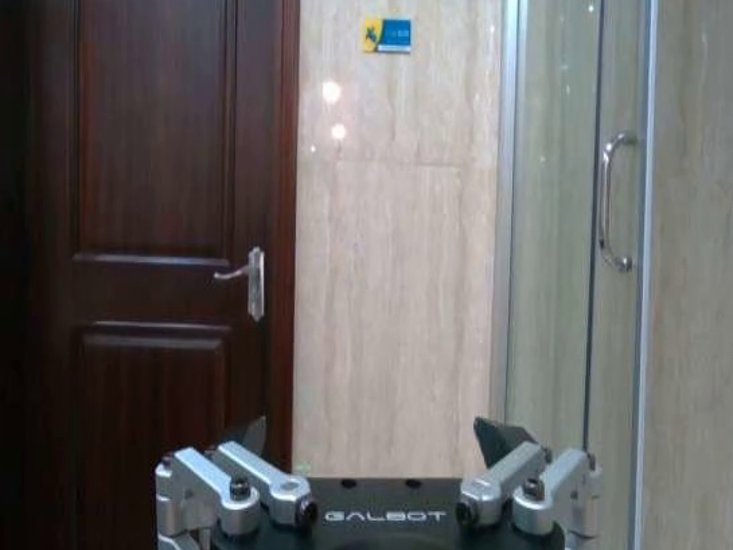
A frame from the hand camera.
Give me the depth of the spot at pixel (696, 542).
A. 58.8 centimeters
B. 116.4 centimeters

B

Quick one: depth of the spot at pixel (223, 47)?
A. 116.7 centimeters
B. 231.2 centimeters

A

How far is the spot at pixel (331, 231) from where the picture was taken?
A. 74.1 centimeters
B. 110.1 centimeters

B

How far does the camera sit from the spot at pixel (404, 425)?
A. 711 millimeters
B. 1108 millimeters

B

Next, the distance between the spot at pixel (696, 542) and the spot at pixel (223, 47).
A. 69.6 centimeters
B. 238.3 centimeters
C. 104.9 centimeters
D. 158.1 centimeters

D

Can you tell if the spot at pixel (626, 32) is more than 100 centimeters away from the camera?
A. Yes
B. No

B

